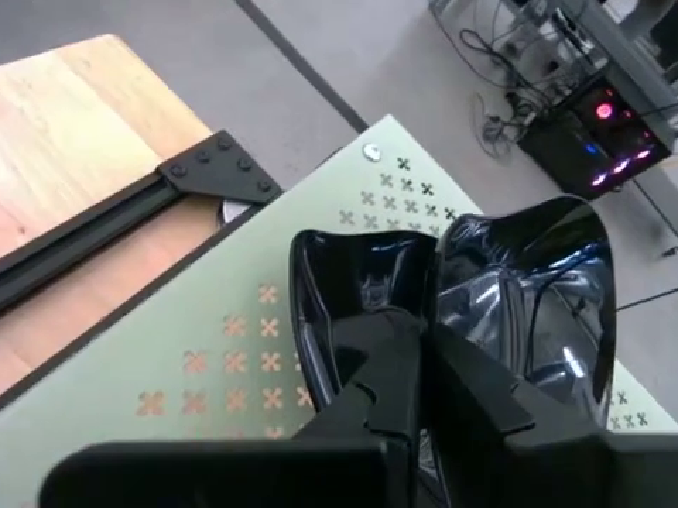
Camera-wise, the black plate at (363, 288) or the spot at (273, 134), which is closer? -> the black plate at (363, 288)
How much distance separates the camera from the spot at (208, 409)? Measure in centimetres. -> about 12.8 cm
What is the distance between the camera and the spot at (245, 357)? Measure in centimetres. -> about 14.1 cm
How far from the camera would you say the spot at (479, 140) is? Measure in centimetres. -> about 200.0 cm
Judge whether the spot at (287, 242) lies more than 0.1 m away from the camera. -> yes
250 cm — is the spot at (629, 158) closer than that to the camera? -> yes
